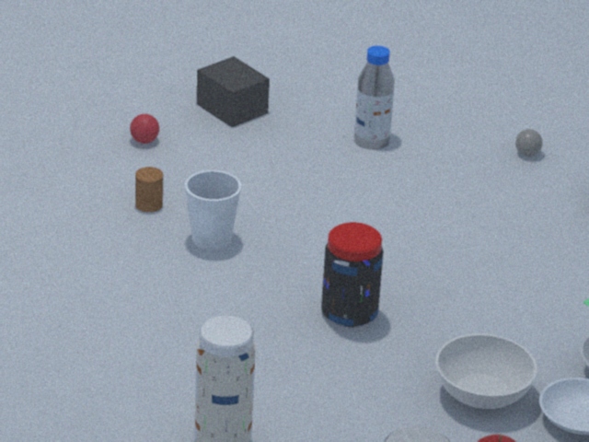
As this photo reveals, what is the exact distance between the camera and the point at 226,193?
2.578 metres

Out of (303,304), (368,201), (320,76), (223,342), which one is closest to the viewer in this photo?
(223,342)

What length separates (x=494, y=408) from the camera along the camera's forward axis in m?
2.314

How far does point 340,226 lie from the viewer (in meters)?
2.427

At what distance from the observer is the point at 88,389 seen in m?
2.329

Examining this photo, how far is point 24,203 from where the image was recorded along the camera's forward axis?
8.653 ft

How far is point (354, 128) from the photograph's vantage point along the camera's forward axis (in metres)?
2.789

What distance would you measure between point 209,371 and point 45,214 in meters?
0.520

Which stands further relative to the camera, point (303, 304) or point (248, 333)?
point (303, 304)

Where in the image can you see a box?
(233,91)

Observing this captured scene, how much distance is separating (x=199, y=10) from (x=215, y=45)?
0.109m

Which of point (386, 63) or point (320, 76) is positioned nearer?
point (386, 63)

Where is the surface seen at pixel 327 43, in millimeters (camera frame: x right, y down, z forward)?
(48, -258, 3023)

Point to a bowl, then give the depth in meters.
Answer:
(485, 370), 2.379 meters

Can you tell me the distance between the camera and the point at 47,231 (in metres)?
2.586

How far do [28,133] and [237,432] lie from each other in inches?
28.19

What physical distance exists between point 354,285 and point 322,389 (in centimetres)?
13.5

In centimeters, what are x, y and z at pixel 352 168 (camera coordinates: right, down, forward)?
(7.6, -7.0, 274.2)

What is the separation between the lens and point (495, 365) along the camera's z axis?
7.805ft
